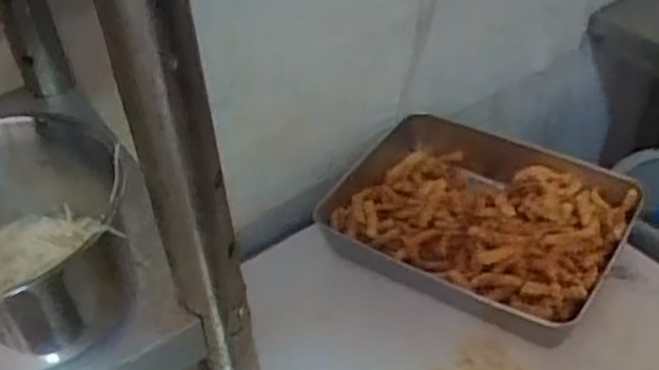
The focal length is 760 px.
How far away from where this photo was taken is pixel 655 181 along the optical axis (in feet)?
3.285

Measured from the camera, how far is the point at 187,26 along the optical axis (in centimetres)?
30.6

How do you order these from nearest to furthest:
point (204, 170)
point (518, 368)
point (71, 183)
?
1. point (204, 170)
2. point (71, 183)
3. point (518, 368)

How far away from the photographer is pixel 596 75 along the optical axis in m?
1.141

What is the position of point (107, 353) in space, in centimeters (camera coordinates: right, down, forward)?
(-11.8, 9.0, 39.9)

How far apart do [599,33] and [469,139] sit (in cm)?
30.0

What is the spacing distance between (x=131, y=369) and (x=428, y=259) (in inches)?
17.46

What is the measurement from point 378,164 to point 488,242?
0.164 metres

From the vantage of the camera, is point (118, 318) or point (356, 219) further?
point (356, 219)

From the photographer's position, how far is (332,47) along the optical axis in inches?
34.98

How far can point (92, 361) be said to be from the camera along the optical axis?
0.396 metres

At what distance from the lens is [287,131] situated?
86.2 cm

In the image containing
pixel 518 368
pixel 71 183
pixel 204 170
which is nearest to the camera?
pixel 204 170

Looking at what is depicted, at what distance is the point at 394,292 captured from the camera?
2.644 feet

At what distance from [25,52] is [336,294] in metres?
0.405

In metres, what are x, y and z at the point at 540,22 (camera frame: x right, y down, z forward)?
(0.291, -0.224, 1.063)

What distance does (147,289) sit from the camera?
419mm

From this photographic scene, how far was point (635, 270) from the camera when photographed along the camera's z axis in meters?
0.818

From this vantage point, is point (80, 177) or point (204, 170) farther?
point (80, 177)

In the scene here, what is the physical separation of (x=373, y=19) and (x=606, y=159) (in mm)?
602

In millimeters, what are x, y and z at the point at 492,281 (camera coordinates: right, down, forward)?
(165, 98, 775)

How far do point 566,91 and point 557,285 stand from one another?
0.455m

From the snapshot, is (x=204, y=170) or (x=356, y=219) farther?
(x=356, y=219)
